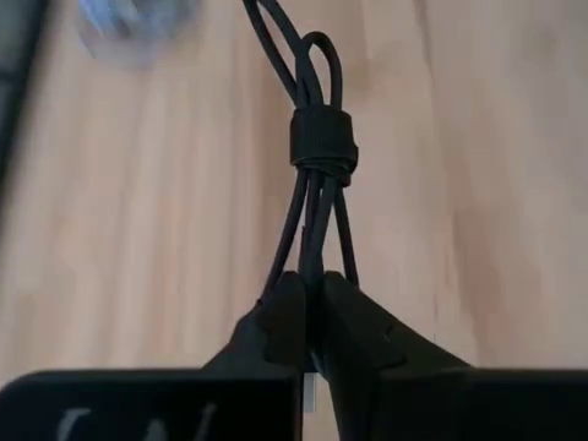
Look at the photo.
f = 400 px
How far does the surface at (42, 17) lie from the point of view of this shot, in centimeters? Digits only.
42.3

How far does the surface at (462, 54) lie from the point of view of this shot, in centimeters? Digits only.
32.0

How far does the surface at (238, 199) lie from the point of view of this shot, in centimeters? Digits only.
30.9

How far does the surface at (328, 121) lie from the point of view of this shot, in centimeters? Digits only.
10.9

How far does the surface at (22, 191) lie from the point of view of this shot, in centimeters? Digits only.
35.0

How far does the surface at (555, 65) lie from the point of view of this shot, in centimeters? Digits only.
30.3

